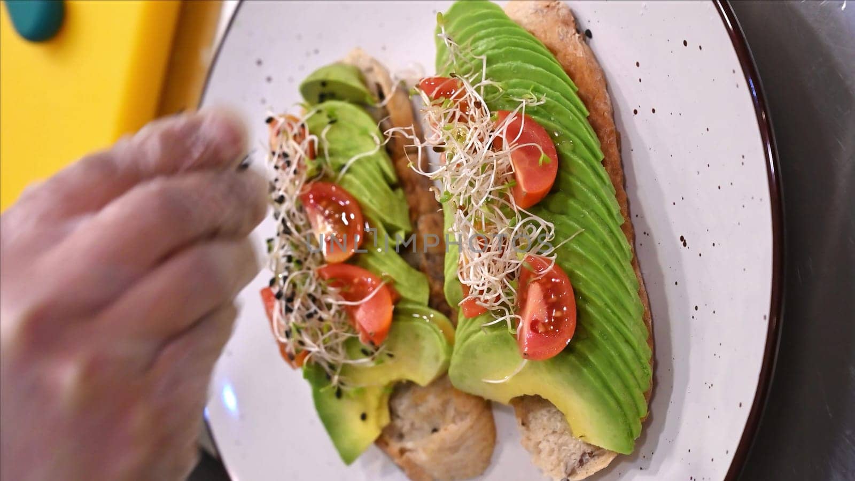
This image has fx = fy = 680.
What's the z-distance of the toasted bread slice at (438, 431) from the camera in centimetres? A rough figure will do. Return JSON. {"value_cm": 27}
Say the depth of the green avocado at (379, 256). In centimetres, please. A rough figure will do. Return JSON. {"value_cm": 27}
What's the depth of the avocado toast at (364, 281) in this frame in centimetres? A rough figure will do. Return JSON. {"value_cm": 26}
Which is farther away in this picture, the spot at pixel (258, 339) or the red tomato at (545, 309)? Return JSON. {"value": "spot at pixel (258, 339)"}
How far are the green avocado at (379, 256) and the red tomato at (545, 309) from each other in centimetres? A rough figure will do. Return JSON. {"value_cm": 8}
